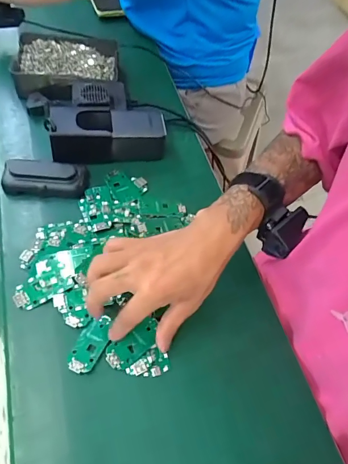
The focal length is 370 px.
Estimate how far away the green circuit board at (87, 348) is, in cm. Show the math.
Opposite edges: (108, 316), (73, 372)
Actual size ≈ 6.9 cm
Apparent size = sqrt((108 - 73)^2 + (372 - 316)^2) = 66 px
Distance = focal length * actual size / apparent size = 370 * 6.9 / 66 = 38.7 cm
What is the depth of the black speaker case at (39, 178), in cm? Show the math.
Opposite edges: (1, 176), (89, 180)
Actual size ≈ 11.6 cm
Apparent size = sqrt((89 - 1)^2 + (180 - 176)^2) = 88 px
Distance = focal length * actual size / apparent size = 370 * 11.6 / 88 = 48.8 cm
